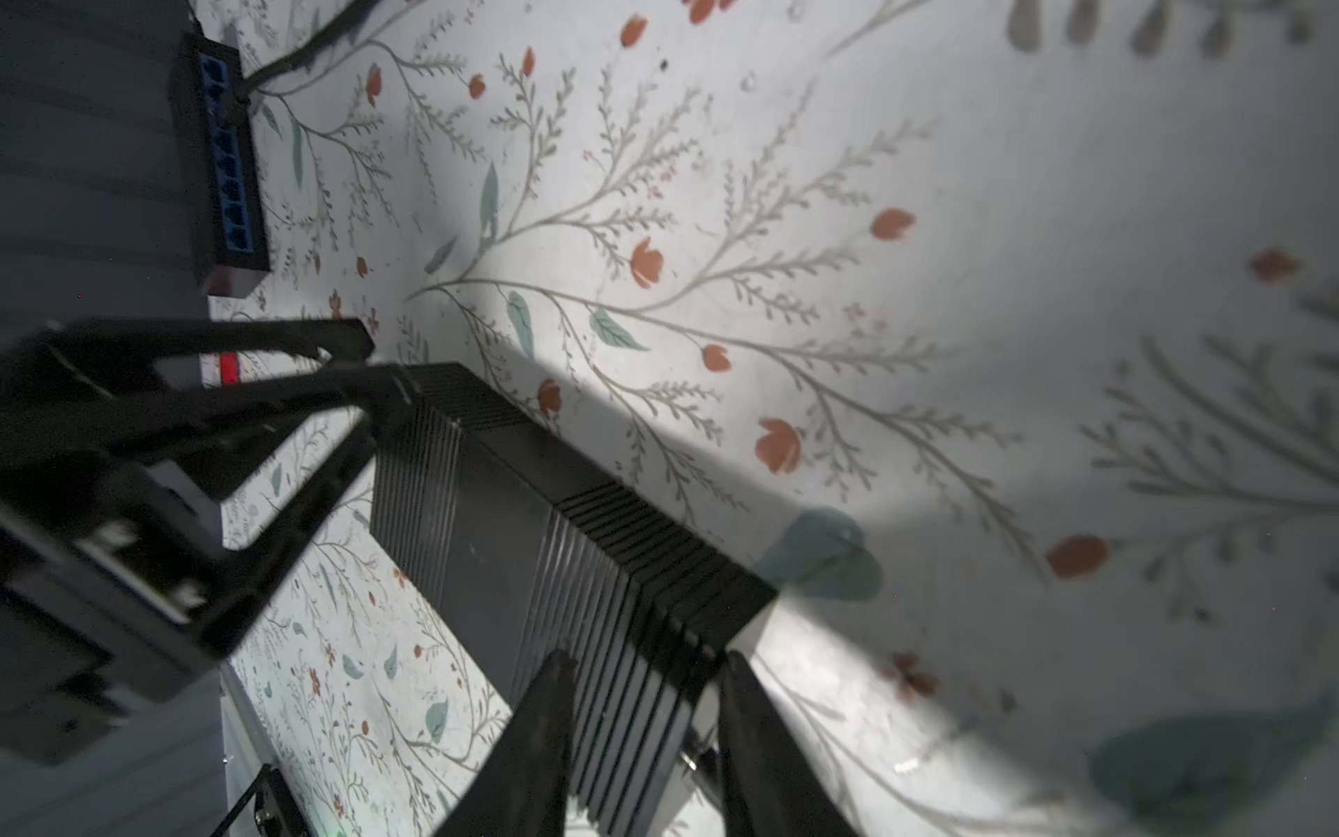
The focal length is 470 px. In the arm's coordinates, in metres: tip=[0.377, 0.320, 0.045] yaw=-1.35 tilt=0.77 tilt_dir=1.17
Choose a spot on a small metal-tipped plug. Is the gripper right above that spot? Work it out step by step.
Small metal-tipped plug: at (692, 757)
Where the gripper would land: (639, 677)
Error right in the picture: about 0.023 m
Error up in the picture: about 0.005 m, ignoring height (the point only appears below the landing spot because of the viewpoint)
Picture right, in the arm's axes = (cos(yaw), sin(yaw)) = (cos(-1.35), sin(-1.35)) = (0.219, -0.976)
Picture up, in the arm's axes = (-sin(yaw), cos(yaw)) = (0.976, 0.219)
Move = error right * picture right + error up * picture up = 0.023 * (0.219, -0.976) + 0.005 * (0.976, 0.219) = (0.010, -0.021) m
Target = tip + move = (0.377, 0.320) + (0.010, -0.021) = (0.387, 0.299) m
Length of the move = sqrt(0.010^2 + (-0.021)^2) = 0.023 m
Lined up (within 0.02 m)? 0.023 >= 0.02, so no
